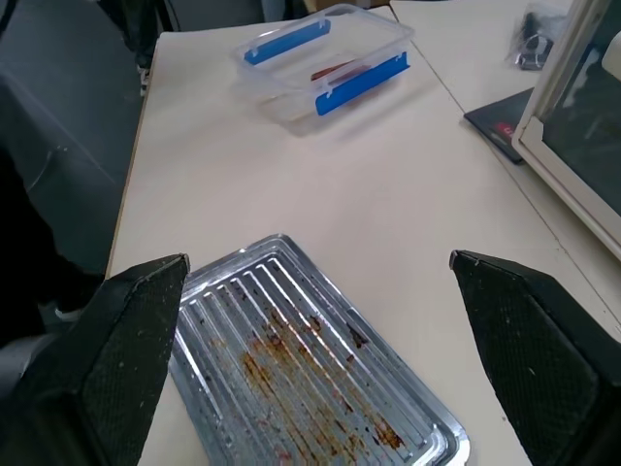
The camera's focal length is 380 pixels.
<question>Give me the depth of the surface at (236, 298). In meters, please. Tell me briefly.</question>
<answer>The distance between the lens and the surface at (236, 298) is 0.303 m.</answer>
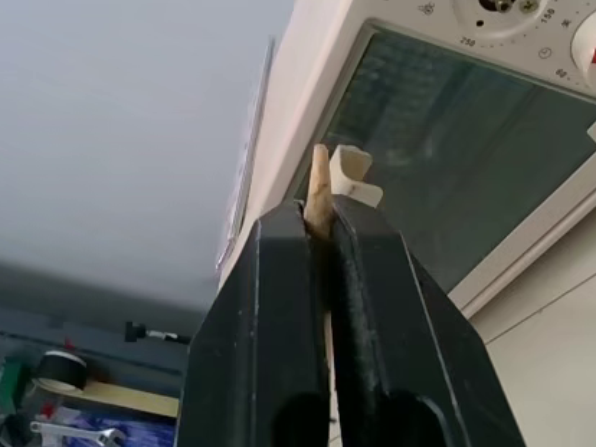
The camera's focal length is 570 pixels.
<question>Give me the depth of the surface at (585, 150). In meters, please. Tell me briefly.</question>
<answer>The distance between the lens and the surface at (585, 150) is 0.291 m.</answer>
